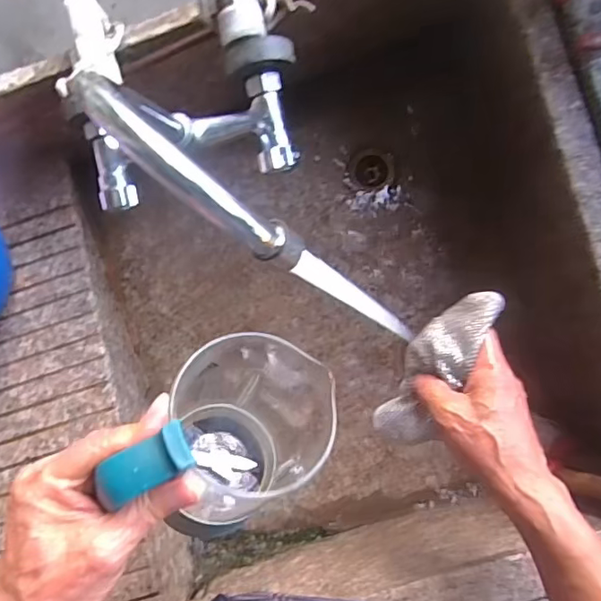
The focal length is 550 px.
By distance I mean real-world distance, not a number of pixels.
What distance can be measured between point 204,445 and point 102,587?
149mm

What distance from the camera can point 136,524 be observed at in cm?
27.2

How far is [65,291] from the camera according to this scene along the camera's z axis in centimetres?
60.6

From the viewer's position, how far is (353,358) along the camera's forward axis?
68.8 cm

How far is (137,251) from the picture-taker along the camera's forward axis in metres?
0.712

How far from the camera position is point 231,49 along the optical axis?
45.9 cm

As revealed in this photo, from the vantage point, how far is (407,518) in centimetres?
64.6

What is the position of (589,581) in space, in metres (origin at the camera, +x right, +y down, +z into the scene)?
(0.184, 0.181, 0.336)

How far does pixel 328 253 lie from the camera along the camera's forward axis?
2.294 feet

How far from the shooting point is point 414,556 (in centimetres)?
54.0

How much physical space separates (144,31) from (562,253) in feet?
1.448

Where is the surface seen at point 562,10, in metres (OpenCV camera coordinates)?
(0.213, -0.233, 0.481)

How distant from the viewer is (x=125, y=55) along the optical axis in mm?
535

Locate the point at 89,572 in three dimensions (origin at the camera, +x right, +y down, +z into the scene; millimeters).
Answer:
(-105, 137, 257)
